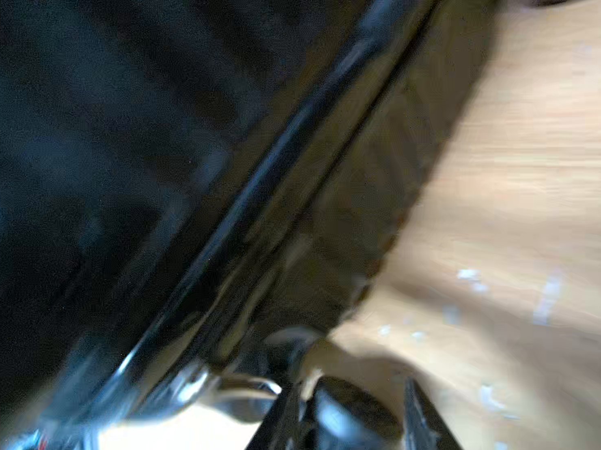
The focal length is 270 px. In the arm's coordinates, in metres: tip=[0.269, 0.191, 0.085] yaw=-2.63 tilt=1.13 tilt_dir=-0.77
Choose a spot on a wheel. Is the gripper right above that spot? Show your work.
Wheel: pixel (341, 421)
Going straight down, the gripper lands at: (411, 412)
Offset right in the image ≈ -0.021 m
Offset up in the image ≈ -0.004 m
Image right, in the arm's axes = (cos(yaw), sin(yaw)) = (cos(-2.63), sin(-2.63)) = (-0.872, -0.490)
Image up, in the arm's axes = (-sin(yaw), cos(yaw)) = (0.490, -0.872)
Move = offset right × image right + offset up × image up = -0.021 × (-0.872, -0.490) + (-0.004) × (0.490, -0.872) = (0.016, 0.014) m
Goal = tip + move = (0.269, 0.191) + (0.016, 0.014) = (0.285, 0.205) m
Distance to move = √(0.016² + 0.014²) = 0.021 m
Lined up (within 0.02 m)? 0.021 ≥ 0.02, so no
